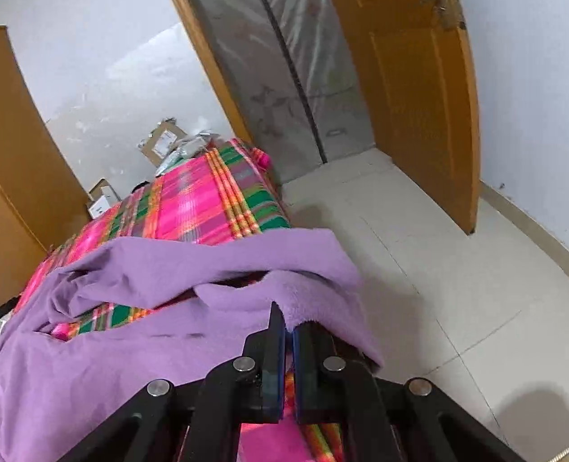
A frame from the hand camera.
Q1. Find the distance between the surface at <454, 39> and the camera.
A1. Approximately 554 millimeters.

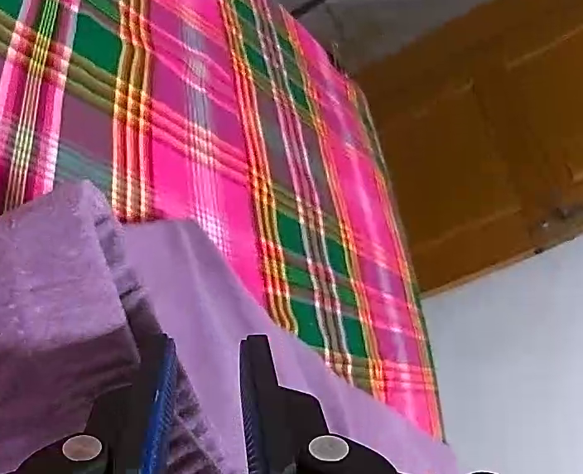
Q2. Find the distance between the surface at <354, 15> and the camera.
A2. Approximately 1820 millimeters.

